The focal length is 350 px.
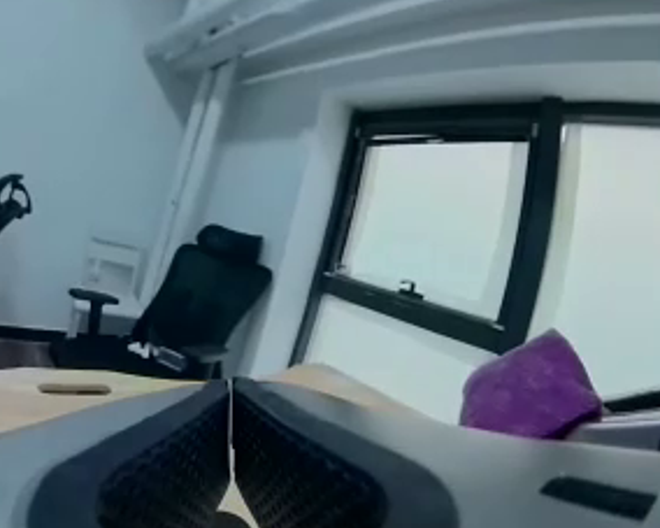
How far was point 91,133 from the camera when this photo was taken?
1.570 meters

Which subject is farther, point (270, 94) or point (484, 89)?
point (270, 94)

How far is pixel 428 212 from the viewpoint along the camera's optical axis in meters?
1.570

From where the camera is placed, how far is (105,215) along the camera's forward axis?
1.755 m

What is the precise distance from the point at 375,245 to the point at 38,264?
1.807 m

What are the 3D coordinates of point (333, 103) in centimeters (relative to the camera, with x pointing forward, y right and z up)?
(160.7, 4.4, 76.1)

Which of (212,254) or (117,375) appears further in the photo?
(212,254)

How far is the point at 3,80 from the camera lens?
1100 millimetres

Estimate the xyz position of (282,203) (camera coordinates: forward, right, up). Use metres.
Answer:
(1.626, -0.215, 0.281)

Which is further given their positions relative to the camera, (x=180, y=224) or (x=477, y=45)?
(x=180, y=224)

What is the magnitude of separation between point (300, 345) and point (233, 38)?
158.6 cm

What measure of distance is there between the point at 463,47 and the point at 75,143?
1.945 m

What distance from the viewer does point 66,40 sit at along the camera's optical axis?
1301mm

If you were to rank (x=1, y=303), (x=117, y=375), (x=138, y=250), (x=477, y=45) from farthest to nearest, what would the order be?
(x=138, y=250) → (x=1, y=303) → (x=477, y=45) → (x=117, y=375)

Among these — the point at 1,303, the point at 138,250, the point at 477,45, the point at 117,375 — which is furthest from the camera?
the point at 138,250

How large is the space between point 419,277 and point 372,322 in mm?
286

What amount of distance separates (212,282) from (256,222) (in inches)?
14.96

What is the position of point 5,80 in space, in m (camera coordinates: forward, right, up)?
(1.109, -1.586, 0.911)

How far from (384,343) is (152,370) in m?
0.983

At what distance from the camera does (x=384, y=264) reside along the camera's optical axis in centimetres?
166.8

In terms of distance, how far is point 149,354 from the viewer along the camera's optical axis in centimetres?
132.0

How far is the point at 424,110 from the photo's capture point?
1.553 metres

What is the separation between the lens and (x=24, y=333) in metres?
1.509
